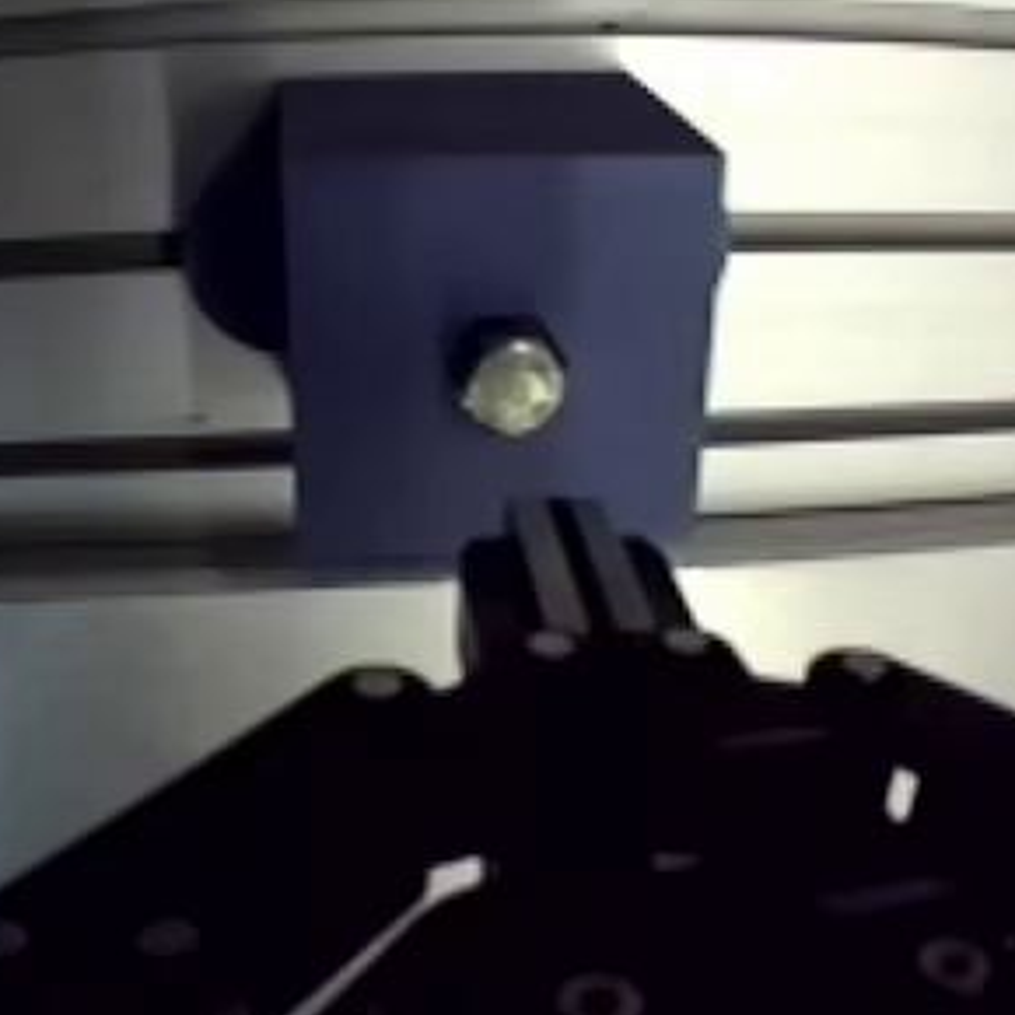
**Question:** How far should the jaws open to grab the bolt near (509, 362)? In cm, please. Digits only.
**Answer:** 1.8

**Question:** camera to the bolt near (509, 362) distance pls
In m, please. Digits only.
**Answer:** 0.221

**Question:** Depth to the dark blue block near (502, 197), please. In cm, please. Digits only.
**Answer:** 21.7

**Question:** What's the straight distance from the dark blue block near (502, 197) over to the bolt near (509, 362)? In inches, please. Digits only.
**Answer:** 1.1

